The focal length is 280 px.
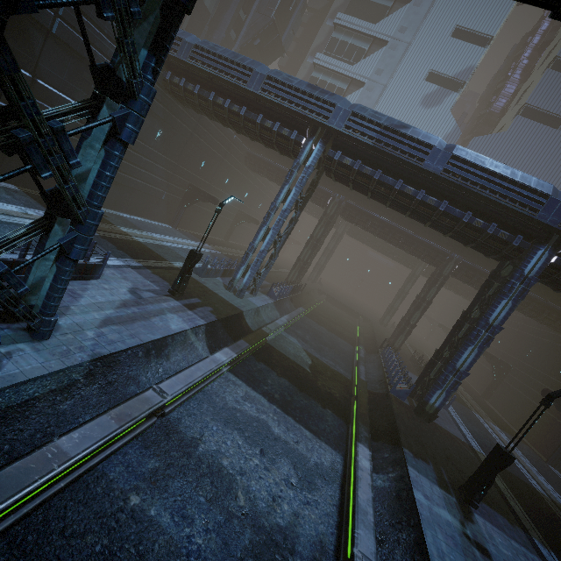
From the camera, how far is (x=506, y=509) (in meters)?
11.6

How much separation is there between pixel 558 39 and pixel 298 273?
1947 inches

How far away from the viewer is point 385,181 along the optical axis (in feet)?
53.6

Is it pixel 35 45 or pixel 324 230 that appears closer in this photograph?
pixel 35 45

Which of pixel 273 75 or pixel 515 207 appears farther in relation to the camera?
pixel 273 75

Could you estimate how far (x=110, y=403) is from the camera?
25.1 ft

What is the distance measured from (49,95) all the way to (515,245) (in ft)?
86.7

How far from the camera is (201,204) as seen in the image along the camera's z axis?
3244cm

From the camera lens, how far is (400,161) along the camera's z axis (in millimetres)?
15922

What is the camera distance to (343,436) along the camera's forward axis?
1236cm

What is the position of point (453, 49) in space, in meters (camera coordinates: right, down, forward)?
(22.97, -30.65, 37.22)

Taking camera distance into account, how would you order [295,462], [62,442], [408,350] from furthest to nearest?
1. [408,350]
2. [295,462]
3. [62,442]

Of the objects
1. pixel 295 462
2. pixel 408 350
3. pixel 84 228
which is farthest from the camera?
pixel 408 350

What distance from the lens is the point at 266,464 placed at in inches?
344

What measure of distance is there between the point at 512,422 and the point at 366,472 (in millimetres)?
28039

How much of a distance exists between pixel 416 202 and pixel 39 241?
55.1ft

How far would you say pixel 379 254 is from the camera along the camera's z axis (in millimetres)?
71125

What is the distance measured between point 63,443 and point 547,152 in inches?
2006

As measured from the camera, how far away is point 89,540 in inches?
200

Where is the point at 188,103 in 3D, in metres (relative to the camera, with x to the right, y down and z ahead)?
(-6.92, -13.21, 20.98)

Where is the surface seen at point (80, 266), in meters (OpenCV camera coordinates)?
(-7.45, -0.51, 10.44)

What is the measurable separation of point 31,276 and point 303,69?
52.7 metres

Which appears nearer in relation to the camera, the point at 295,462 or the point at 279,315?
the point at 295,462
